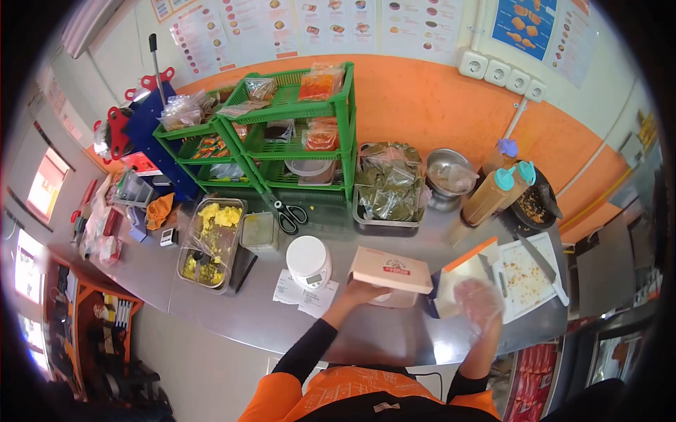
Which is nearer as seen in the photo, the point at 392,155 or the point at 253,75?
the point at 253,75

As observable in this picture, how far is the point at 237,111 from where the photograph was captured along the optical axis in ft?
1.28

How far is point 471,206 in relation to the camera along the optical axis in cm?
57.0

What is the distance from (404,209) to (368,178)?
0.468 ft

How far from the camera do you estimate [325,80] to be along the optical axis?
0.43 meters

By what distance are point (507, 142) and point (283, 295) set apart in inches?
31.05

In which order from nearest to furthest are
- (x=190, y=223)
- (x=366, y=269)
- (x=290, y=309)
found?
(x=366, y=269)
(x=290, y=309)
(x=190, y=223)

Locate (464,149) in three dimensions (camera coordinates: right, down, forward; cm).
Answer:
(51.8, -28.5, 75.0)

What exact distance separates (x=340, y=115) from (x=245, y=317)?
57.2 centimetres

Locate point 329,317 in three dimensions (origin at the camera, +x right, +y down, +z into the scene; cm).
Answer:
(-1.8, 20.0, 40.8)

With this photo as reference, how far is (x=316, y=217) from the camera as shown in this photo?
2.177ft

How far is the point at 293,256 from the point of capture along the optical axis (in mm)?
578

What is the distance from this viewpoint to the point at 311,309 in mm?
536

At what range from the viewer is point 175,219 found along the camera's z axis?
0.76 m

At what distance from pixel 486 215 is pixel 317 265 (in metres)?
0.51

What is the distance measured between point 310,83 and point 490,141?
2.326 feet

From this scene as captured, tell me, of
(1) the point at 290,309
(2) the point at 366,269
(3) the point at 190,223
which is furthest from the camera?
(3) the point at 190,223

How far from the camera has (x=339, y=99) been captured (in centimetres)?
35.9

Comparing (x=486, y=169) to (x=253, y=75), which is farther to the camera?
(x=486, y=169)

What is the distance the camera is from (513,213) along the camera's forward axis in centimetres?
60.5

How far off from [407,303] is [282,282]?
338 millimetres

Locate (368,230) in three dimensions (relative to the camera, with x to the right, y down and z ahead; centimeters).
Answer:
(9.5, 3.8, 66.7)

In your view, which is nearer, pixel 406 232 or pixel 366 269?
pixel 366 269
